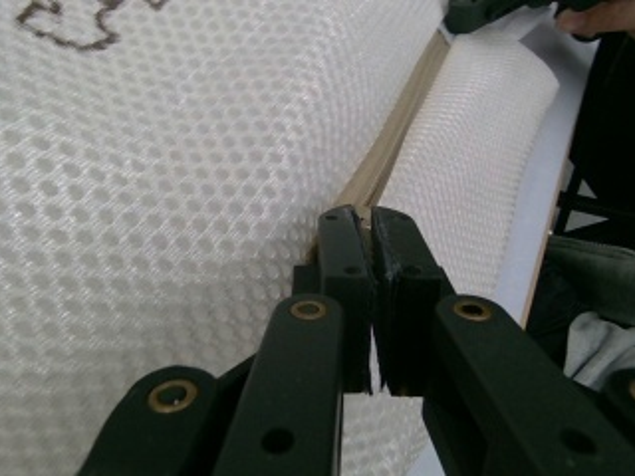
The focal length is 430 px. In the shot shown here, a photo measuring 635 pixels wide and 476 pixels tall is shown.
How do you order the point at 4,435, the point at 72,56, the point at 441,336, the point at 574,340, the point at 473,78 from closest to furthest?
the point at 441,336 → the point at 4,435 → the point at 72,56 → the point at 473,78 → the point at 574,340

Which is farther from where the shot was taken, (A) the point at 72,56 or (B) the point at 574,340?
(B) the point at 574,340

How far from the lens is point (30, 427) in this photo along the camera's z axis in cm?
8.7

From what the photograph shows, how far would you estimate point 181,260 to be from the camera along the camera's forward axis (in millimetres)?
108

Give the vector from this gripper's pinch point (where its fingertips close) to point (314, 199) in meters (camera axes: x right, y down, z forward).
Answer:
(-0.011, -0.015, 0.032)

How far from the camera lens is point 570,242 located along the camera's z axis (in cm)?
36.6

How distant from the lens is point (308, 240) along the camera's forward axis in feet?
0.459

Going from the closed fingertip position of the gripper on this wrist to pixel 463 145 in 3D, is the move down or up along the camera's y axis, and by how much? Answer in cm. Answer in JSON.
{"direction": "up", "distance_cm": 4.5}

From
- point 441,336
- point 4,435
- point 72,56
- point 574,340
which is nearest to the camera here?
point 441,336

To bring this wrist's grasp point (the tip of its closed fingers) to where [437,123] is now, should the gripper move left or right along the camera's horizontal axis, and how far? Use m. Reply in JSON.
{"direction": "right", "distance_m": 0.044}

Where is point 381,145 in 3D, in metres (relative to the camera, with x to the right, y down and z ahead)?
(0.027, -0.038, 0.177)

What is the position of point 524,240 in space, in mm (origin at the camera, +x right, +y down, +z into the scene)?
(117, 2, 241)

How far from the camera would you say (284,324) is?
71mm

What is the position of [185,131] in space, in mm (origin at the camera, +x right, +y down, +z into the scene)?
(-37, -30, 123)

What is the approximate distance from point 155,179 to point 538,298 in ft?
0.961

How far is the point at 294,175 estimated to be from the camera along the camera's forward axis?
0.135 metres

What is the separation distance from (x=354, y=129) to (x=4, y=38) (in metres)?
0.111

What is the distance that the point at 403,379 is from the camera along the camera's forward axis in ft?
0.279

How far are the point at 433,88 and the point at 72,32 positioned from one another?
153 millimetres

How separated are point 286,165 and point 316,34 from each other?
0.065 meters

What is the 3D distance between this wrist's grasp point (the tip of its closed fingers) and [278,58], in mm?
80

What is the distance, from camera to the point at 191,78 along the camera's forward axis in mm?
134

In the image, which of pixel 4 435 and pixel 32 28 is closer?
pixel 4 435

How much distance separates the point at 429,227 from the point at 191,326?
0.104 metres

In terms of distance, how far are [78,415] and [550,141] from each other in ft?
0.946

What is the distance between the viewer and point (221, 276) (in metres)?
0.114
